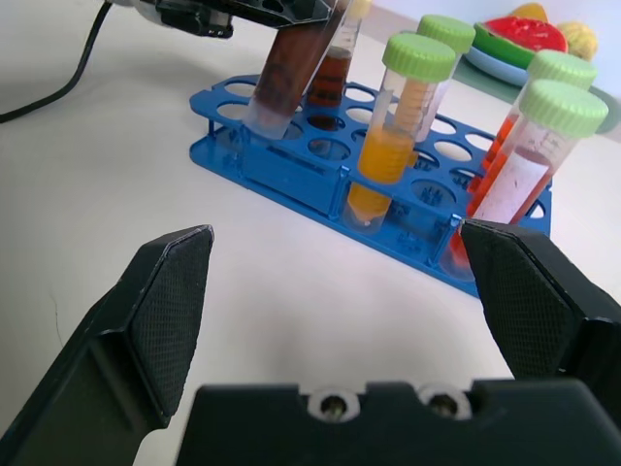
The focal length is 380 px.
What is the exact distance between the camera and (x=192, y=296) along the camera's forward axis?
0.087 meters

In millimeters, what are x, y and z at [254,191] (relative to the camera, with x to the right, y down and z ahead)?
(-37, -28, 268)

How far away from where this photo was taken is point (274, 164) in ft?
0.812

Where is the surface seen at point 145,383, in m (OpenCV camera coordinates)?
(-0.028, 0.026, 0.065)

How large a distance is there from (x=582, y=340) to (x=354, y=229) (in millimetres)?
190

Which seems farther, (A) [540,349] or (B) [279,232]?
(B) [279,232]

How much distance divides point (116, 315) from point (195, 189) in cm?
20.9

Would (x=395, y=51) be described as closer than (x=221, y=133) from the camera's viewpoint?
Yes

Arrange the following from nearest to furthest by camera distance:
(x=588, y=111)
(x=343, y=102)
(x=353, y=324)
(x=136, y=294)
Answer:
1. (x=136, y=294)
2. (x=588, y=111)
3. (x=353, y=324)
4. (x=343, y=102)

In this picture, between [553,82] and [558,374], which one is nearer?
[558,374]

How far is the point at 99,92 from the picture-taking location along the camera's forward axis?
0.320 meters

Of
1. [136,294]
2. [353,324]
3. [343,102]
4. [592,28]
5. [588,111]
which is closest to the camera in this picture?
[136,294]

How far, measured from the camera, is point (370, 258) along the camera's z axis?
0.807 ft

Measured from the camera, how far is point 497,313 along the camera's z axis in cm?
8.6

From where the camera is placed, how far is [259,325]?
0.638 feet

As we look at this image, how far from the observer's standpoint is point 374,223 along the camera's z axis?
24.5 centimetres

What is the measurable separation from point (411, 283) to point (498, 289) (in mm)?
156

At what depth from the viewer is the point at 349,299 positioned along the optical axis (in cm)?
21.9

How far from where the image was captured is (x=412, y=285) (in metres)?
0.236

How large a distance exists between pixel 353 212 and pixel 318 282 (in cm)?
5.2

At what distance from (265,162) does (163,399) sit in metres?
0.195

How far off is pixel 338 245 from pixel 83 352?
20.0 centimetres

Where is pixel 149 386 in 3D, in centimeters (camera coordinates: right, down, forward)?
(-2.8, 2.7, 6.6)
